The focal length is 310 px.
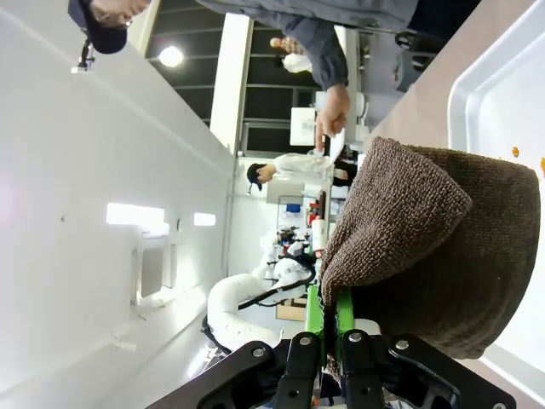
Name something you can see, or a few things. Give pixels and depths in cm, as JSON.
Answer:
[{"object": "limp brown terry cloth", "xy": [426, 247], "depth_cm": 10.7}]

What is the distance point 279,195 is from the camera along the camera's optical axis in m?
5.951

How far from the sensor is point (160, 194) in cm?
338.2

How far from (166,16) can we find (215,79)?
6.079 ft

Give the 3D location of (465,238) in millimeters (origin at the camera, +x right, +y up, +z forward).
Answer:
(90, -11, 123)

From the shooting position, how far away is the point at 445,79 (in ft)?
1.430

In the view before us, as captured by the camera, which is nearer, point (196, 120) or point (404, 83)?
point (404, 83)

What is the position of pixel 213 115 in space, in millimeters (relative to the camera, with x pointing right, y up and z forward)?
(-1071, 1917, 5793)

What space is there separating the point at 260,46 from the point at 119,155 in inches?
186.45

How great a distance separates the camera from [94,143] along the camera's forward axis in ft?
7.015

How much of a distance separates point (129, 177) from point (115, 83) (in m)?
0.891

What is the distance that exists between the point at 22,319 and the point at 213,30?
5.942 metres

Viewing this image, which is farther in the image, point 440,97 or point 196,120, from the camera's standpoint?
point 196,120

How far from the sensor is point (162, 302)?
3424 mm

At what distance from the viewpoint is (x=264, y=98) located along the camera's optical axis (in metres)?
6.112

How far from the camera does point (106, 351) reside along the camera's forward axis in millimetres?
2236

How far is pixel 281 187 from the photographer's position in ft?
19.476

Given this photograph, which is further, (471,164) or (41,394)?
(41,394)
